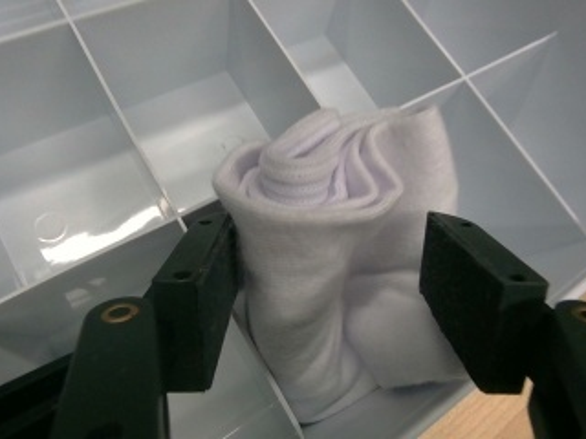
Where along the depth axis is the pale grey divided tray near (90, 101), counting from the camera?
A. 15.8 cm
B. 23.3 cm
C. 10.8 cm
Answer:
B
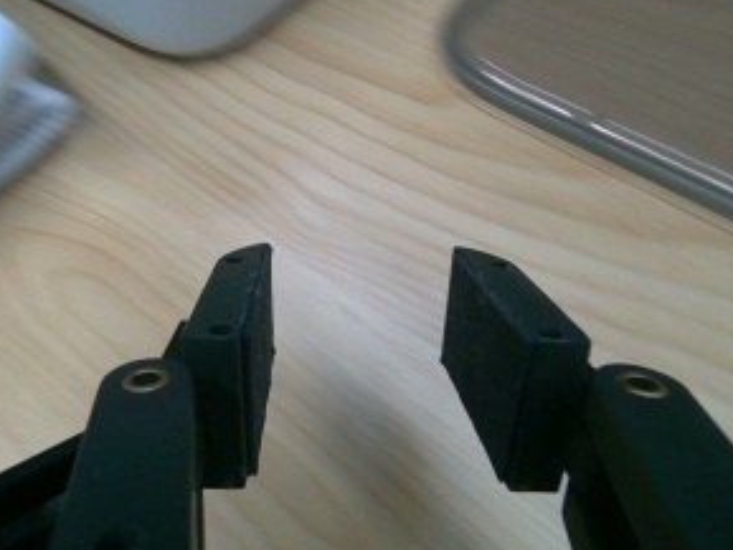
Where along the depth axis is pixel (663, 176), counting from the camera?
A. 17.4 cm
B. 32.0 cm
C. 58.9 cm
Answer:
A
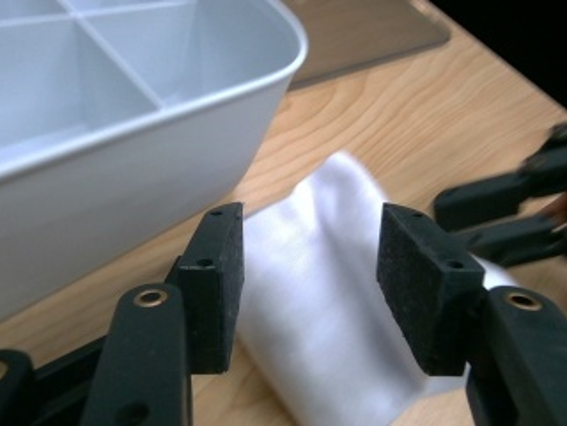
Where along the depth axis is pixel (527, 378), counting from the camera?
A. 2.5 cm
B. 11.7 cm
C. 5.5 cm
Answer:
C
